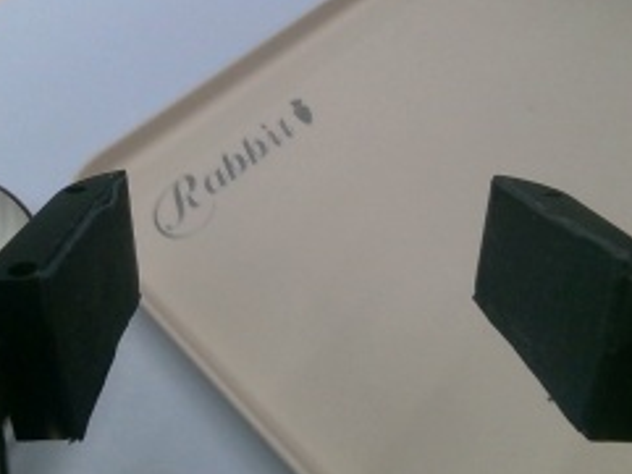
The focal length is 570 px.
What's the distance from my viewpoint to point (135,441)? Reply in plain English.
In this image, the depth of point (135,441) is roughly 199 mm.
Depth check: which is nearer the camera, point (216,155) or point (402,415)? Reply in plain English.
Of the two, point (216,155) and point (402,415), the one nearest the camera is point (402,415).
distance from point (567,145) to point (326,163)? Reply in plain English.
The straight-line distance between point (567,145) and point (326,163) is 107 mm.
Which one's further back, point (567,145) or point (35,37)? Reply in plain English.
Comparing how far point (567,145) and point (35,37) are from the camera, the farther is point (35,37).
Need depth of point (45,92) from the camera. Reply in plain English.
Measured from the camera, point (45,92) is 331 mm away.
